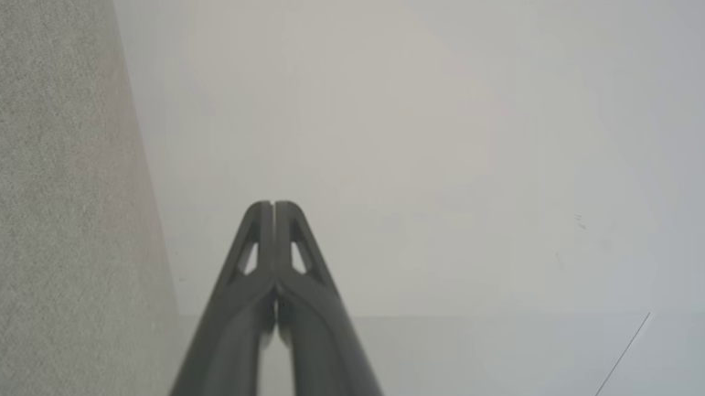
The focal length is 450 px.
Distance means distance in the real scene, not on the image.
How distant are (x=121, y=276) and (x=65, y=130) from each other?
142 mm

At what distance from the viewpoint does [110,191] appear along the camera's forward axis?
307 mm

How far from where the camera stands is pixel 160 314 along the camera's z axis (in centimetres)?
46.4

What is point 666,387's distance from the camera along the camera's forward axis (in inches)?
27.00

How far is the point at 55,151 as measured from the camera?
0.740 ft

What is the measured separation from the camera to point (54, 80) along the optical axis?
22.3 cm

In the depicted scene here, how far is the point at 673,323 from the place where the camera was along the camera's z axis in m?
0.663

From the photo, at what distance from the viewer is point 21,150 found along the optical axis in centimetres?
19.5

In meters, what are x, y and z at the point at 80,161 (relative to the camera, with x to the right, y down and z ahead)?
(-0.170, -0.021, 0.259)

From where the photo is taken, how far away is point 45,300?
0.224 m

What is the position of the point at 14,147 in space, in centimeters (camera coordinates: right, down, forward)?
(-16.0, -2.2, 18.9)

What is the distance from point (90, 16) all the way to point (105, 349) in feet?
0.771

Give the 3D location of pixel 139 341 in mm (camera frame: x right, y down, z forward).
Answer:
(-186, 127, 386)

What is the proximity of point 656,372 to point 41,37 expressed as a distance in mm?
799

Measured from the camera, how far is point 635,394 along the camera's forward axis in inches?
27.34
